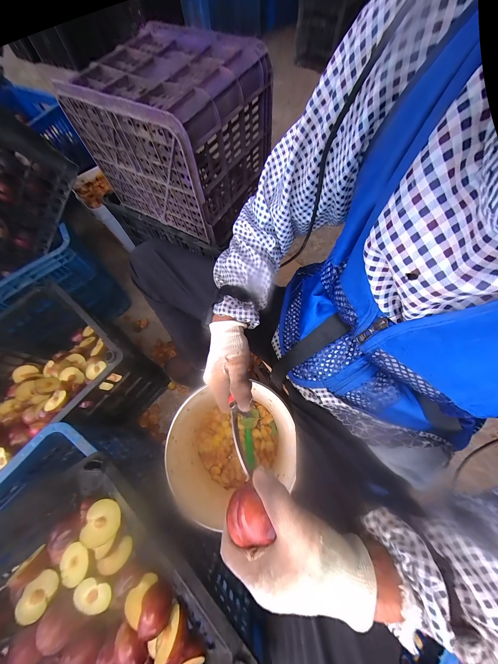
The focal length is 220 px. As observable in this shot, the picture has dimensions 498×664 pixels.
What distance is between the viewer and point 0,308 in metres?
0.562

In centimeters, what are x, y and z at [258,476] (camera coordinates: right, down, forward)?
(1.0, 14.5, 21.9)

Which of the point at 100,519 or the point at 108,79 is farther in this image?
the point at 108,79

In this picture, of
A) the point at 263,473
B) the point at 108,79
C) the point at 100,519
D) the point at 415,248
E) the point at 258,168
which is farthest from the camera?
the point at 258,168

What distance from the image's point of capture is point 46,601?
33.7 cm

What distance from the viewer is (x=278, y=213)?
285 millimetres

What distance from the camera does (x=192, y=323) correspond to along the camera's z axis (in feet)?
1.694

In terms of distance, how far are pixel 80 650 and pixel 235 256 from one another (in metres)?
0.620

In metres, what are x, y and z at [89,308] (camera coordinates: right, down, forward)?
(-0.500, -0.075, 0.685)

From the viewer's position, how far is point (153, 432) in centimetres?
67.6

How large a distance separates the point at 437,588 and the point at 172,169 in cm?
66.9

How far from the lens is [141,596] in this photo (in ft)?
1.007

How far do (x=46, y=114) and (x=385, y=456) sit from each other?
1.595 m

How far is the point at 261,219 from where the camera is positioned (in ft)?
1.018

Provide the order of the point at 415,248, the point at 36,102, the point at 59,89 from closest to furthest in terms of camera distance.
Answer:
1. the point at 415,248
2. the point at 59,89
3. the point at 36,102

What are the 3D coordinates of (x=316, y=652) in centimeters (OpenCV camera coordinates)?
(7.2, 34.2, 23.3)

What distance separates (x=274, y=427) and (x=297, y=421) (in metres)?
0.279

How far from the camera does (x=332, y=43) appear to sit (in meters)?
1.390

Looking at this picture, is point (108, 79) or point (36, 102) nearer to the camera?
point (108, 79)

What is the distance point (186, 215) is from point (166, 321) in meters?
0.281

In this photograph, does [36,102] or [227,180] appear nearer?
[227,180]

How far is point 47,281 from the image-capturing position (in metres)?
0.599

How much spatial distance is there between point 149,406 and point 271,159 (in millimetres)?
727
